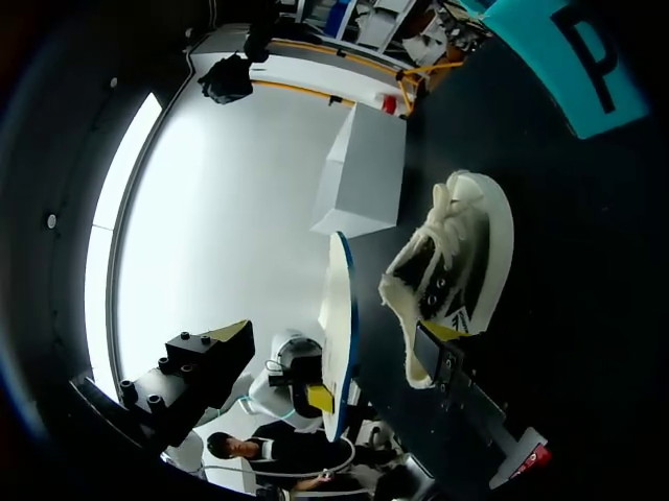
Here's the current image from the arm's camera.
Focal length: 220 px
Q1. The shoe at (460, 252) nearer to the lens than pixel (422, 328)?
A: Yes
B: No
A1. B

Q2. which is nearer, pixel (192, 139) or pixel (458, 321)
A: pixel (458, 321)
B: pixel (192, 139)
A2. A

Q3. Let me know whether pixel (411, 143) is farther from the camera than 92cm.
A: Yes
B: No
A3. B

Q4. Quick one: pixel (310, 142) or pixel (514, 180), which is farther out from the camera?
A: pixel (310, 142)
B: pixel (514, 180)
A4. A

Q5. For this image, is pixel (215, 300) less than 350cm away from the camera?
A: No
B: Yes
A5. B

